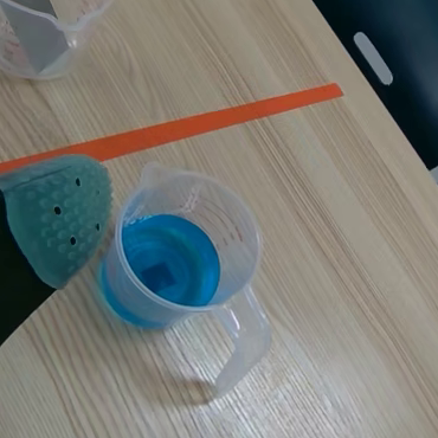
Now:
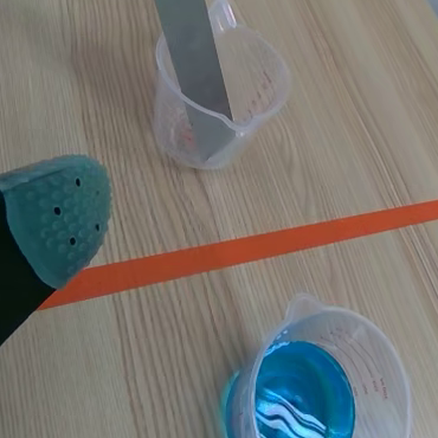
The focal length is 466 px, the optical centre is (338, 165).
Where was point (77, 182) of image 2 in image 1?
on the gripper
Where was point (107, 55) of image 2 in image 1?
out of view
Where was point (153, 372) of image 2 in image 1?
hidden
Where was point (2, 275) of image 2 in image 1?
on the gripper
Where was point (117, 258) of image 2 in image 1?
out of view
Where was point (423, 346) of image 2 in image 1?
[276, 215]
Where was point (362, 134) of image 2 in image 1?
[200, 42]
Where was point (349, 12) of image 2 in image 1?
out of view
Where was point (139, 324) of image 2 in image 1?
out of view
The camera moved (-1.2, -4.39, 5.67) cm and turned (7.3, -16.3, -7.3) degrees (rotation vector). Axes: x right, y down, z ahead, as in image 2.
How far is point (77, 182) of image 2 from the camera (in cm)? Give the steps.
Match in image 1: it moves with the camera, so can't triangulate
Estimated depth ≈ 9.6 cm
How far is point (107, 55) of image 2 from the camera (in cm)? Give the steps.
Match in image 1: out of view, so can't triangulate
Estimated depth ≈ 38.3 cm
